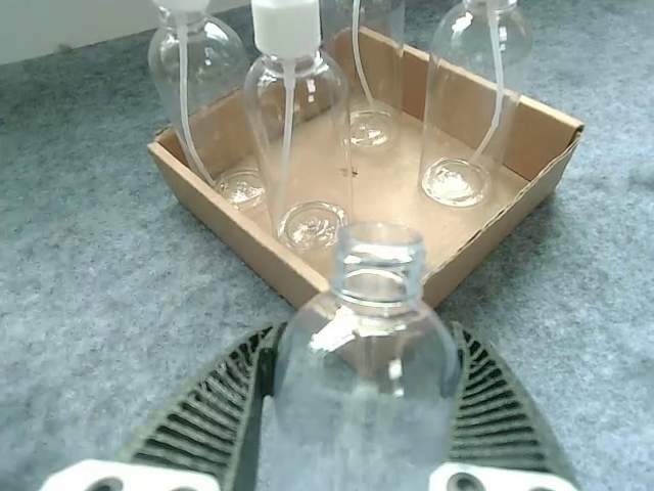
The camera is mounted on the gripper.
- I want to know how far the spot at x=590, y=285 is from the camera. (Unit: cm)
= 21.7
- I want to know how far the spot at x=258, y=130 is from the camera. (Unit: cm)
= 18.3
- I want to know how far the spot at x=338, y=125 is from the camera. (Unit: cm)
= 18.2
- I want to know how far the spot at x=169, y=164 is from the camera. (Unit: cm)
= 22.5
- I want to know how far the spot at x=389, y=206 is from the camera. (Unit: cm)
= 25.5
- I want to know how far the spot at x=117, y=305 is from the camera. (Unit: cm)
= 22.7
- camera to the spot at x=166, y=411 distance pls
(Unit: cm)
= 9.0
